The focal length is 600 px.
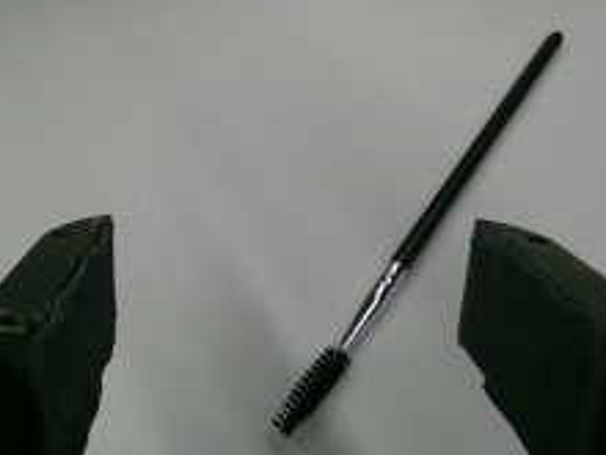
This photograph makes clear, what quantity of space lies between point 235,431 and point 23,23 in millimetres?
188

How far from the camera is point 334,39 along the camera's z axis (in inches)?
8.88

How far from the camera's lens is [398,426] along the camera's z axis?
152 mm

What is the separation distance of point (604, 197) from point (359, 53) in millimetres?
93

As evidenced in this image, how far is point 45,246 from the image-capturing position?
0.282 ft

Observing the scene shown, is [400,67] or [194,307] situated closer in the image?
[194,307]

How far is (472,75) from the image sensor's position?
215 millimetres

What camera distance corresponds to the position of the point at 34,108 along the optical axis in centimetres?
20.9

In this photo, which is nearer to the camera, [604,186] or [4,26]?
[604,186]

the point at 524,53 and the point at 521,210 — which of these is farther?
the point at 524,53

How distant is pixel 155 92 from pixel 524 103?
0.13 metres

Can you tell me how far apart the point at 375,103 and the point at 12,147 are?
0.418 feet

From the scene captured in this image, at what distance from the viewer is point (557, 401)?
8.0 centimetres

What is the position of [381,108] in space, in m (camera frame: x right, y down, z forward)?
(0.026, -0.040, 0.207)

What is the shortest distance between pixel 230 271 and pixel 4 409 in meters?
0.11

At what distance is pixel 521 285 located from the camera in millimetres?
88

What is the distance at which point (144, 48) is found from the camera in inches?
8.85

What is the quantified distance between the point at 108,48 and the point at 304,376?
0.15 metres

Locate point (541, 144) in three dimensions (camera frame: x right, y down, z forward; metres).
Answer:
(0.074, -0.026, 0.198)

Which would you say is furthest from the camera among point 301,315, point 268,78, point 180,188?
point 268,78

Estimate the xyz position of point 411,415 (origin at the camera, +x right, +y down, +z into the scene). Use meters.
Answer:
(0.026, 0.046, 0.153)

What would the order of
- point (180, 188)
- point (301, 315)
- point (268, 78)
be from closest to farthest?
1. point (301, 315)
2. point (180, 188)
3. point (268, 78)

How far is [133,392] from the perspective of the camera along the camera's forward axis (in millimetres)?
155
